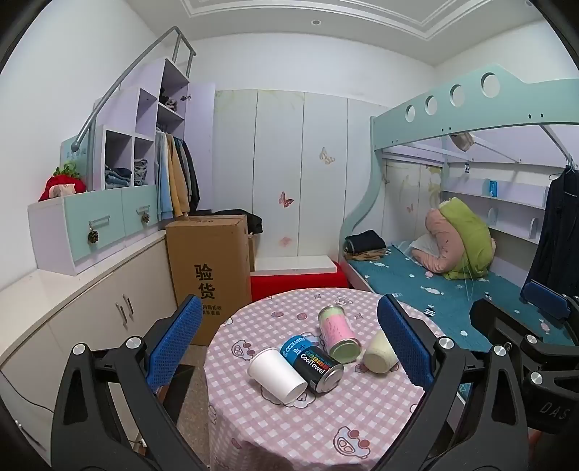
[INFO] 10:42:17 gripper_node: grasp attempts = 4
Q1. How far is the spot at pixel (199, 75) from where the picture was taken? [inches]
A1. approximately 59.1 in

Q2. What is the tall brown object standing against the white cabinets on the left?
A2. A cardboard box

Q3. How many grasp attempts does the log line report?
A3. 4 attempts

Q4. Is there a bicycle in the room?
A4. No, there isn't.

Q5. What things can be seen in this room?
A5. There are cans on a pink checked cloth, a cardboard box, a bed with pillows, white cabinets, shelves and hanging clothes.

Q6. What's the depth of the cardboard box at (208, 271) in this frame? [inches]
A6. approximately 46.1 in

